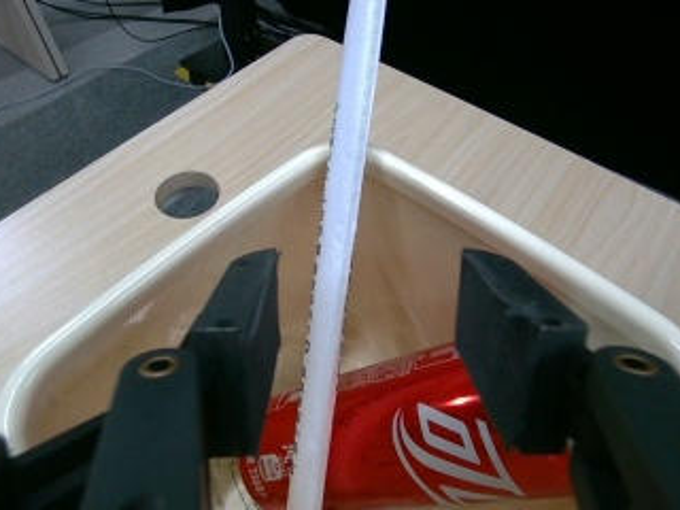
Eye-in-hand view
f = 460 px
* **farther from camera (the can near [428, 440] vs the white stick near [347, 202]):** the can
* **farther from camera (the surface at [287, 147] vs the surface at [319, 162]):** the surface at [287, 147]
* **farther from camera (the surface at [92, 94] vs the surface at [581, 360]):** the surface at [92, 94]
* **farther from camera (the surface at [115, 205] vs the surface at [173, 45]):** the surface at [173, 45]
* **measured distance the white stick near [347, 202] to the can near [428, 440]:** 8.7 cm
